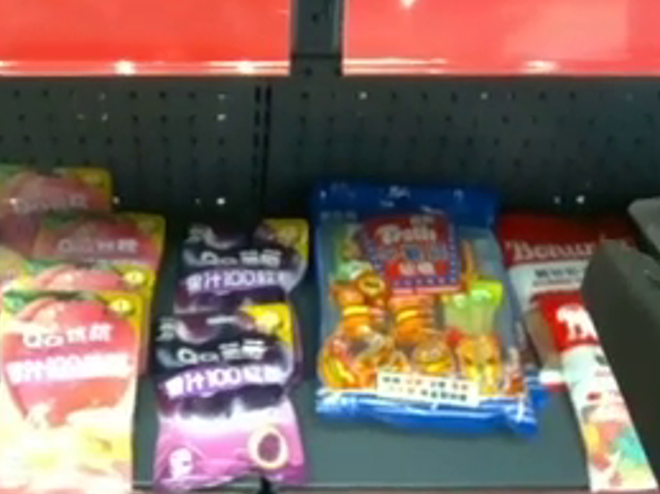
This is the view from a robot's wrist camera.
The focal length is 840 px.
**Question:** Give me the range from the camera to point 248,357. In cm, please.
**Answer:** 64.4cm

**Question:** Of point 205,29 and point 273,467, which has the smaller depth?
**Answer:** point 205,29

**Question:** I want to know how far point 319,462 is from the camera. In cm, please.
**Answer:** 60.3cm

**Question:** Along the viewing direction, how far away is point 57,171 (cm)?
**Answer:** 72.4cm

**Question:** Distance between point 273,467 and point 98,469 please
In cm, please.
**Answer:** 12.7cm

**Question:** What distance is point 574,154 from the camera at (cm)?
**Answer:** 77.3cm

